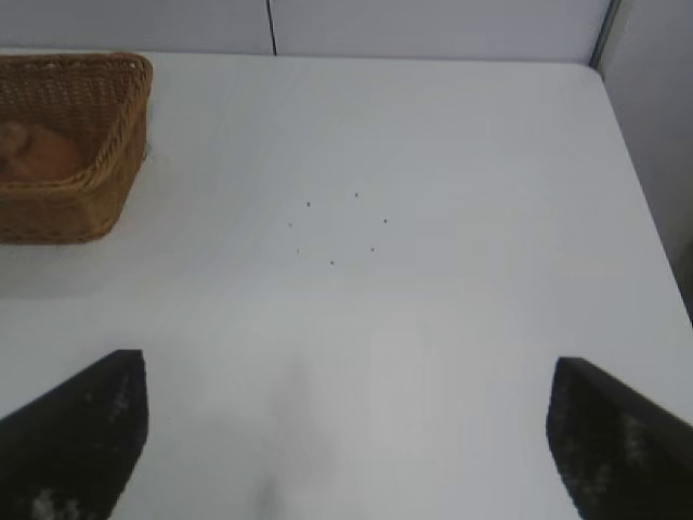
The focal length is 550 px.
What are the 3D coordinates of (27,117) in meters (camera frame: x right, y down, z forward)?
(-0.314, -0.127, 0.547)

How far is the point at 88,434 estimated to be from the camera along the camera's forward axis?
0.096m

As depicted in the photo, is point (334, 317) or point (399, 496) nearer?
point (399, 496)

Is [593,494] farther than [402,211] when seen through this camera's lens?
No

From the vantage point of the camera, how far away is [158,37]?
68.1cm

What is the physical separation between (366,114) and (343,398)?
340 mm

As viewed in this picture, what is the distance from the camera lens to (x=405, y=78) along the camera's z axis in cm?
66.0

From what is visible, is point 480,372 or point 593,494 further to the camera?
point 480,372

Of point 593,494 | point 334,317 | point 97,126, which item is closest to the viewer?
point 593,494

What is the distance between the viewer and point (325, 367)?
0.401m

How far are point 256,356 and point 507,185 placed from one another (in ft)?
0.948

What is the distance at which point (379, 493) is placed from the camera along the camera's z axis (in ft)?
1.122

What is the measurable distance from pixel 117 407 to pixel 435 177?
1.524 ft

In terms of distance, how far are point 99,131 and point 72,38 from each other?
0.218 metres

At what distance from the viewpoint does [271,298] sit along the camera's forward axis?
0.443 metres

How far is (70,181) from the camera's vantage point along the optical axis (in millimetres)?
419

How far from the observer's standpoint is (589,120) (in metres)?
0.603

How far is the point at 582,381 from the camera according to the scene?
108mm

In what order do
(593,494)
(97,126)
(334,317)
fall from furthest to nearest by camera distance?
(97,126) → (334,317) → (593,494)

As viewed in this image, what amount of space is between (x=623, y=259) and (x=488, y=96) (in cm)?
25.4

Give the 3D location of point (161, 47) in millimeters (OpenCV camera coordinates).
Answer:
(-232, -248, 690)

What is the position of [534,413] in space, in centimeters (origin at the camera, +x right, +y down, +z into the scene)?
(12.5, 11.2, 37.8)

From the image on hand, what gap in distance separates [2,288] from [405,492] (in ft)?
1.155
